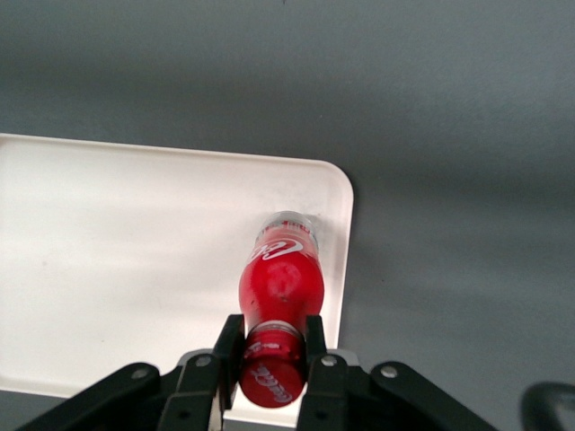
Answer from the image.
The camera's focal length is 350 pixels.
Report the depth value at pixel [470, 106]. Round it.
0.32 m.
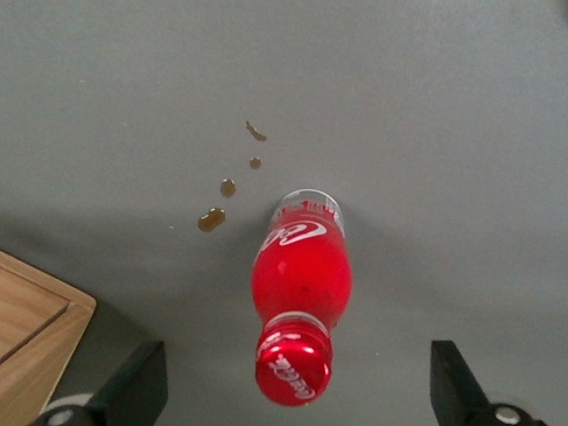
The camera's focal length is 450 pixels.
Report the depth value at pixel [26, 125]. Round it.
0.33 m.
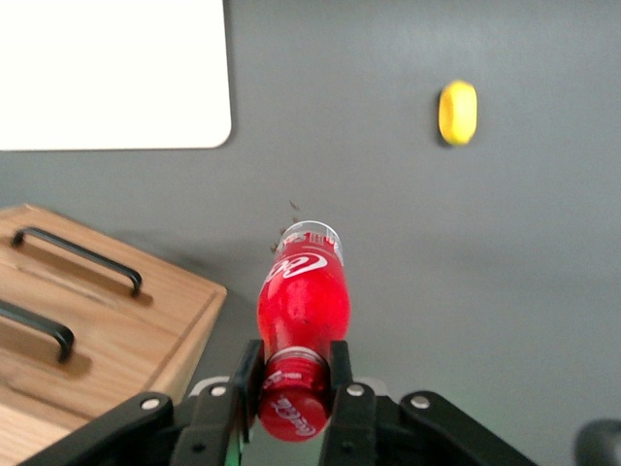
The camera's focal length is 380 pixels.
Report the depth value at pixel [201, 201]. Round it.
0.58 m.
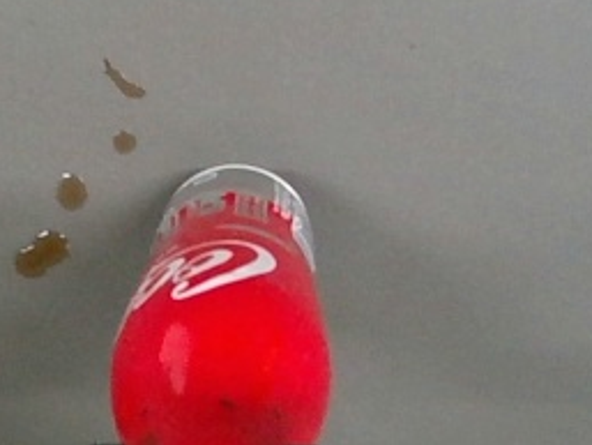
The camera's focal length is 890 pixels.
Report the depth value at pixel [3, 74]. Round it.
0.31 m.
